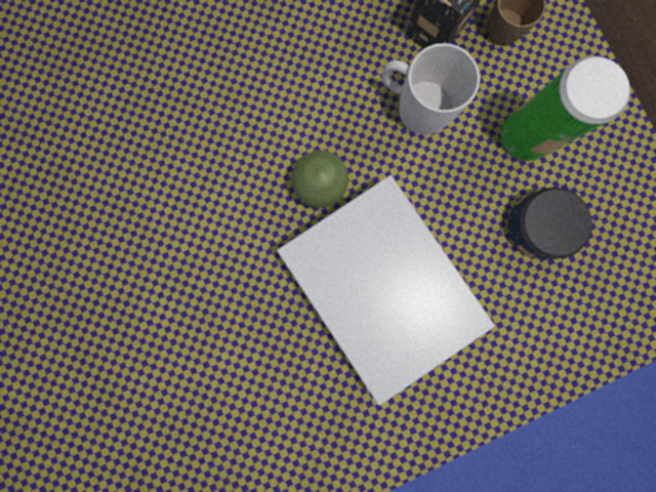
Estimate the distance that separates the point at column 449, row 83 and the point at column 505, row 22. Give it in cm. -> 9.0 centimetres
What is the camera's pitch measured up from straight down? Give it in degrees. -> 4 degrees
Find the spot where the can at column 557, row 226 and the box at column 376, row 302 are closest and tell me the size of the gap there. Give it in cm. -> 9.3 centimetres
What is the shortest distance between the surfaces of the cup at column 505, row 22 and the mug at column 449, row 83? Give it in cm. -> 8.4 centimetres
